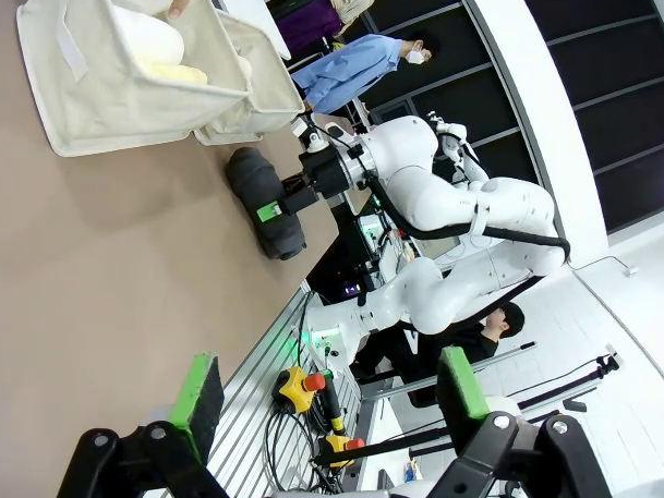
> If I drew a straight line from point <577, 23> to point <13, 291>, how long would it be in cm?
~470 cm
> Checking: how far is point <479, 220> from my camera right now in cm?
~63 cm
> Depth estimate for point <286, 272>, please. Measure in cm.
~76 cm
